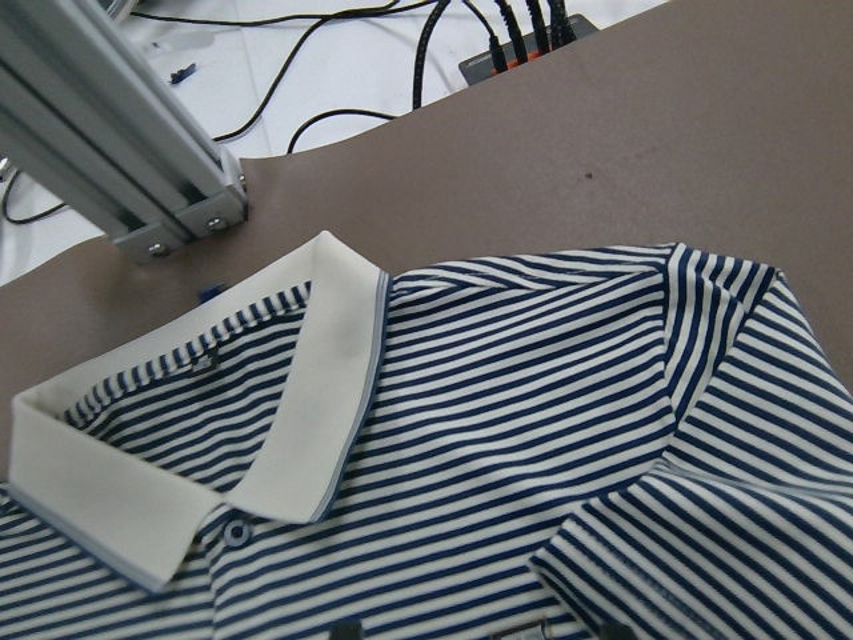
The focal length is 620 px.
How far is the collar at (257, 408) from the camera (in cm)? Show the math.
Physical size ≈ 15.9 cm
Endpoints: (47, 521), (380, 344)
Size in pixels = √((380 - 47)² + (521 - 344)²) = 377 px
Depth = focal length · physical size / size in pixels = 620 · 15.9 / 377 = 26.1 cm
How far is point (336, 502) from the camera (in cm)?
24.0
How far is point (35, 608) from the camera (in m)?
0.253
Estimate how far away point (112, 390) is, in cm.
27.4
